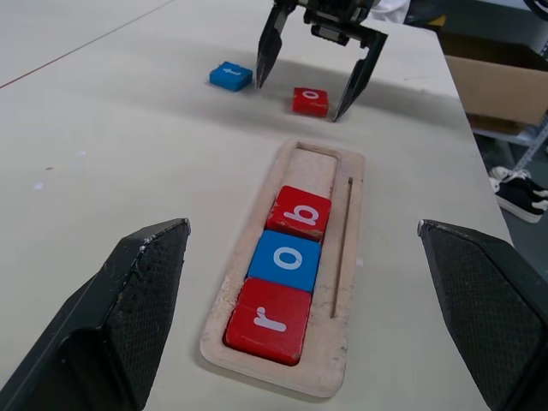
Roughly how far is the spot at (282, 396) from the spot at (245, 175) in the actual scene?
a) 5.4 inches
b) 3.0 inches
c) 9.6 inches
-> a
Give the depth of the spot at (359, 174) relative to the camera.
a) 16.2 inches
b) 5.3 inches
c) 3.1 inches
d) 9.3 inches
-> d
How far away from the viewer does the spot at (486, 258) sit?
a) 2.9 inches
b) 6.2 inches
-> a
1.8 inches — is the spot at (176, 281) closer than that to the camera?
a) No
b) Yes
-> a
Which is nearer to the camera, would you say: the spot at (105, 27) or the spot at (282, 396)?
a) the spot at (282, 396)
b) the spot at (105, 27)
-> a
